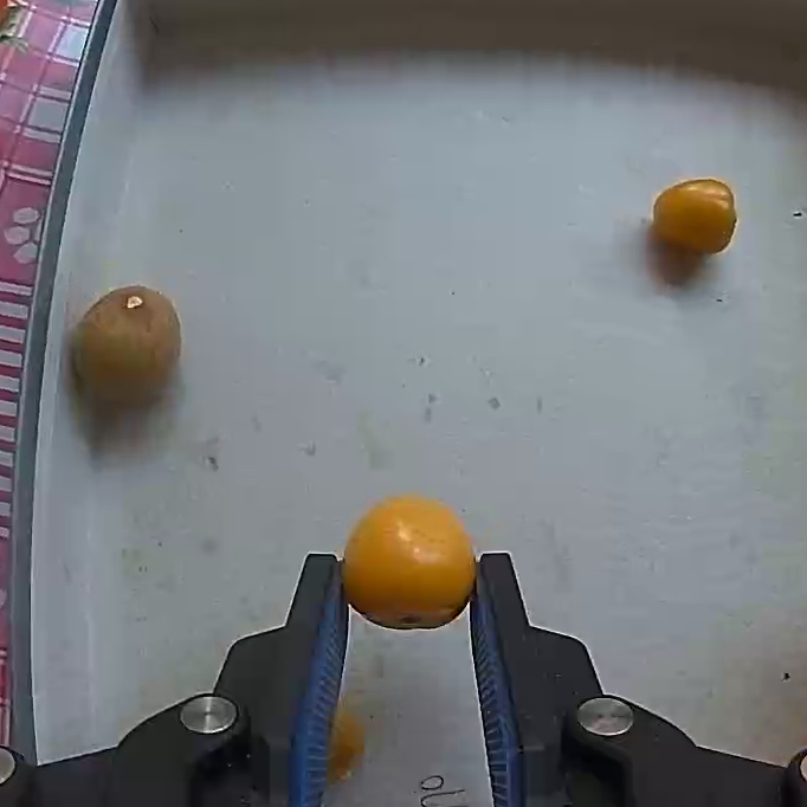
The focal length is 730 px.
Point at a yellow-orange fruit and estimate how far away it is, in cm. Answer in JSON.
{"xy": [411, 560], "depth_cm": 11.1}
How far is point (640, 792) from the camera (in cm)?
6.6
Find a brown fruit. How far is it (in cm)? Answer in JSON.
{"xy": [127, 344], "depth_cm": 15.2}
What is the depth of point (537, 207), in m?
0.18
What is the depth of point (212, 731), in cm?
7.5
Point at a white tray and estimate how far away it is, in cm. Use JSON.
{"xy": [638, 410], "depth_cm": 16.8}
